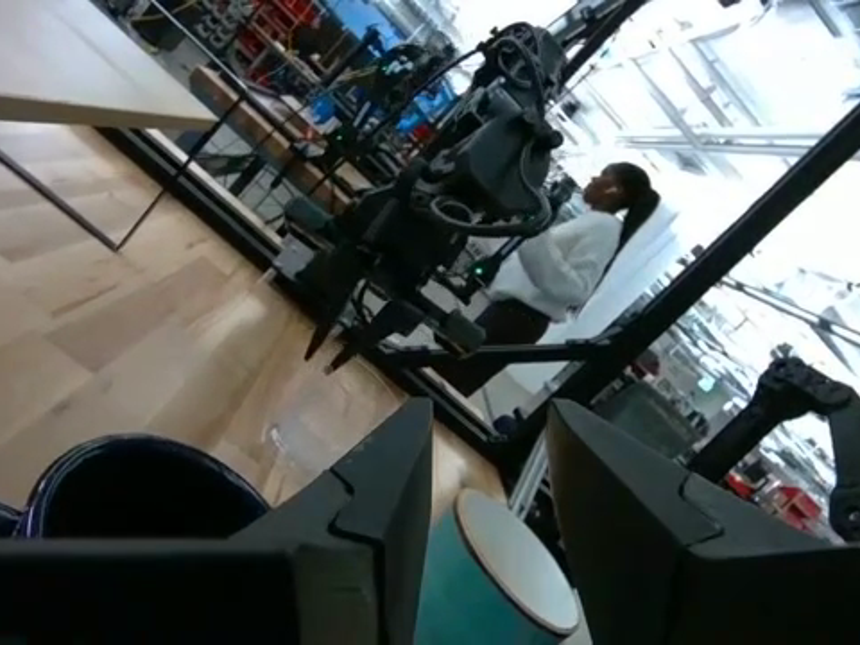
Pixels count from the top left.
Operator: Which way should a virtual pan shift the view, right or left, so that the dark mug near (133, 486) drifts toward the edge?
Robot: right
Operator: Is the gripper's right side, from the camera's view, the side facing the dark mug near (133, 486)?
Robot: no
